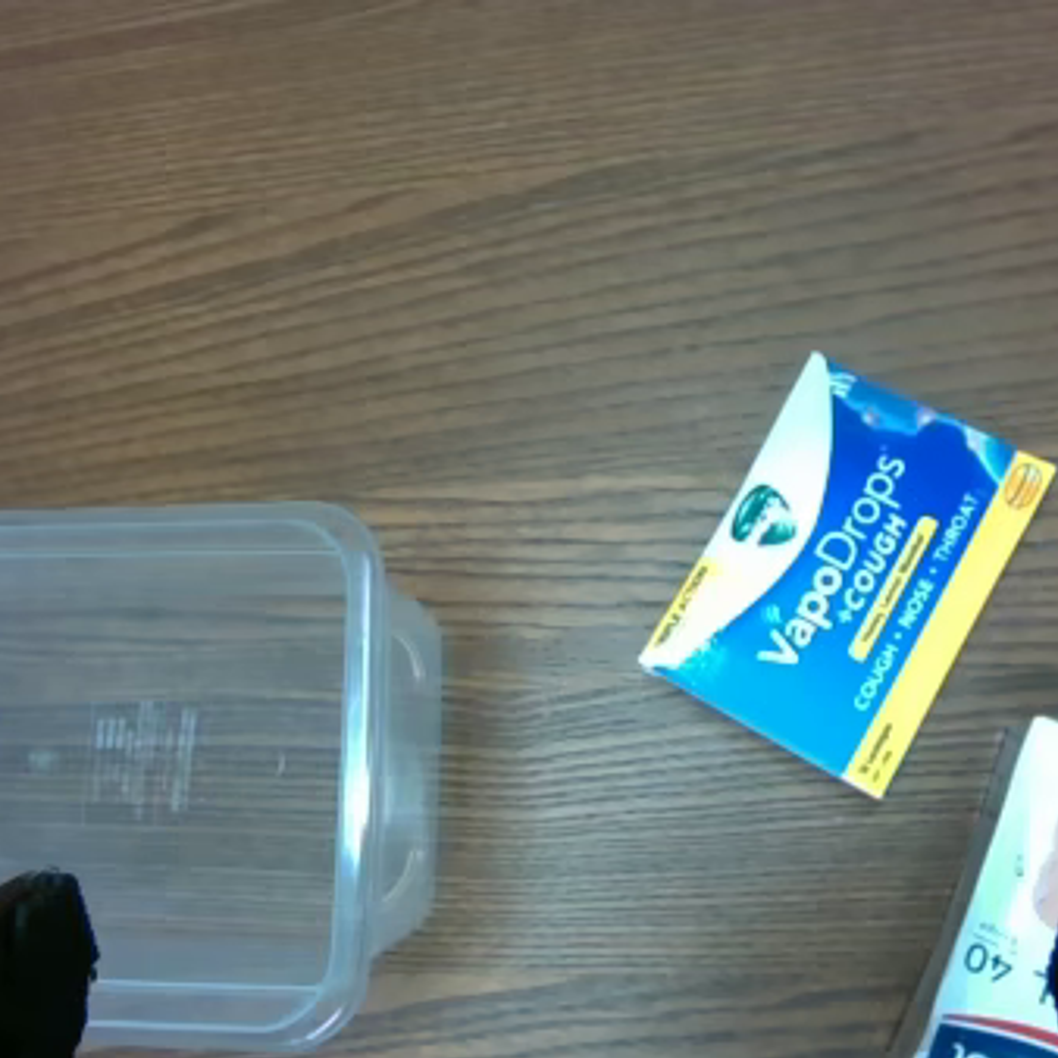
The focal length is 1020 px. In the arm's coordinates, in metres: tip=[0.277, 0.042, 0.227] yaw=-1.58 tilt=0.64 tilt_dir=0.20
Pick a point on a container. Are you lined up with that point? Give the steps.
Container: at (123, 702)
Going straight down, the gripper lands at: (678, 812)
Offset right in the image ≈ -0.199 m
Offset up in the image ≈ 0.036 m
Image right, in the arm's axes = (cos(yaw), sin(yaw)) = (cos(-1.58), sin(-1.58)) = (-0.009, -1.000)
Image up, in the arm's axes = (-sin(yaw), cos(yaw)) = (1.000, -0.009)
Move = offset right × image right + offset up × image up = -0.199 × (-0.009, -1.000) + 0.036 × (1.000, -0.009) = (0.038, 0.199) m
Goal = tip + move = (0.277, 0.042) + (0.038, 0.199) = (0.315, 0.241) m
Distance to move = √(0.038² + 0.199²) = 0.203 m
Lined up (within 0.02 m)? 0.203 ≥ 0.02, so no
